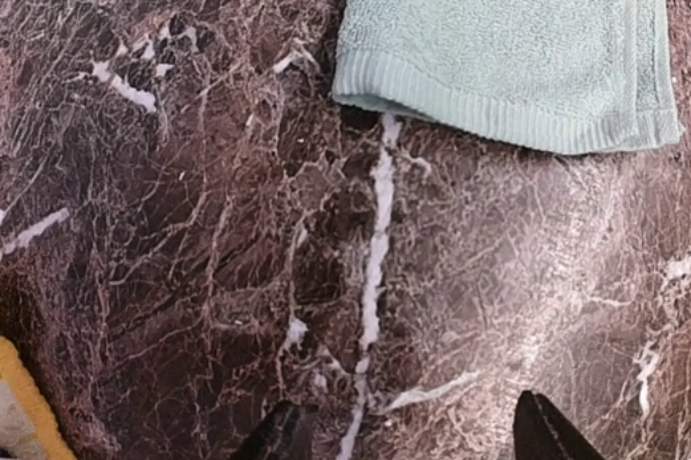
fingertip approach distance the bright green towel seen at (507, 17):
116 millimetres
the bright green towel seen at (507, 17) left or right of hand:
right
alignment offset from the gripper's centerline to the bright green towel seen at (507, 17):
right by 38 millimetres, up by 77 millimetres
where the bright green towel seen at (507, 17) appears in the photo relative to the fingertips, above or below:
above
